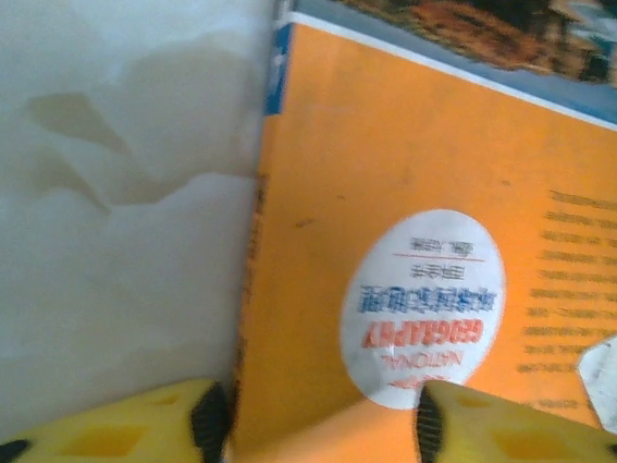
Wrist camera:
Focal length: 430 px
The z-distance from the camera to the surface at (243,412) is 0.089 metres.
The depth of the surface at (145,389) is 0.085 metres.
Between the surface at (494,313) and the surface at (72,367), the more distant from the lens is the surface at (494,313).
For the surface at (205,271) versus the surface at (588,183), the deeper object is the surface at (588,183).
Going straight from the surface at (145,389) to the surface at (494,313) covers 0.089 metres.
